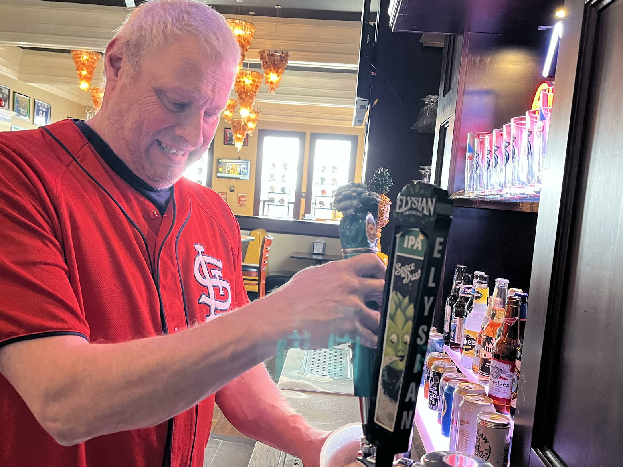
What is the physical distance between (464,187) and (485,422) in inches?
39.3

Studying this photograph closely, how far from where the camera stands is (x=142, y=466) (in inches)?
40.9

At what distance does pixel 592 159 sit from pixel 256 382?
2.73 feet

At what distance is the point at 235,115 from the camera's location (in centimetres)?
1117

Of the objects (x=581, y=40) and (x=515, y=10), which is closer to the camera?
(x=581, y=40)

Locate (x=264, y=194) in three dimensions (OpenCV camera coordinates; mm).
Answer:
(-1046, -863, 12567)

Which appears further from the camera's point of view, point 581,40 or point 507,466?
point 507,466

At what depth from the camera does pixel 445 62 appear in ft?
7.85

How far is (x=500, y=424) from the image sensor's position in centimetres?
110

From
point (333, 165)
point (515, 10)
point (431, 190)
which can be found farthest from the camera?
point (333, 165)

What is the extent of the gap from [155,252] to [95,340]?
221 millimetres

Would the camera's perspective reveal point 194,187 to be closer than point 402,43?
Yes

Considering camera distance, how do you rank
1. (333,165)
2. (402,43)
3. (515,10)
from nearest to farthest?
(515,10)
(402,43)
(333,165)

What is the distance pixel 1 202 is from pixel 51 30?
7523 millimetres

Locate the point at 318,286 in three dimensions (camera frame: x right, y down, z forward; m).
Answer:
(0.01, 0.06, 0.61)

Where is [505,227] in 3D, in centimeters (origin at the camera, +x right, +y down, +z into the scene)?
(68, -2, 196)

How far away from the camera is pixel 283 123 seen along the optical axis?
1230cm

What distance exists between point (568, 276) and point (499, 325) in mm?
866

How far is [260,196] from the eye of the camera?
41.3 ft

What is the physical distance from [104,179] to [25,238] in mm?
282

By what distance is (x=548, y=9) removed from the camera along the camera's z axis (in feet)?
5.49

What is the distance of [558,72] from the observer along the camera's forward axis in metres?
0.90

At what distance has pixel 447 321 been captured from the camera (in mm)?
2141
